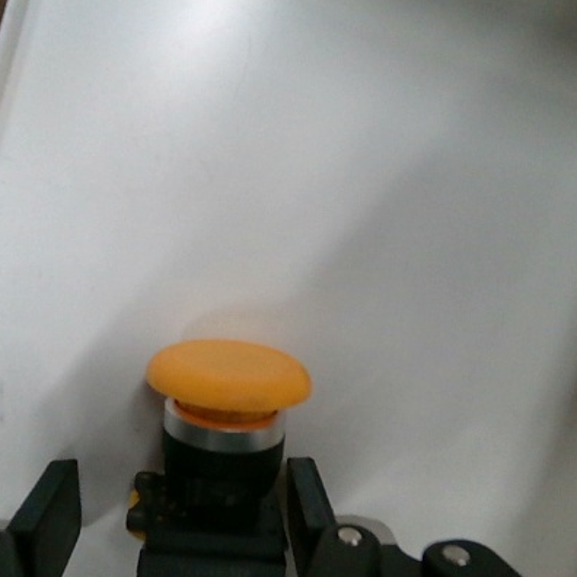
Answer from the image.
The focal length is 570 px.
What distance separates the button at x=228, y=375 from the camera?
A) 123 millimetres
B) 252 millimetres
A
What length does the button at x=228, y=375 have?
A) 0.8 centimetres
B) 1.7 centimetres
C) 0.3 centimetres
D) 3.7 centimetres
D
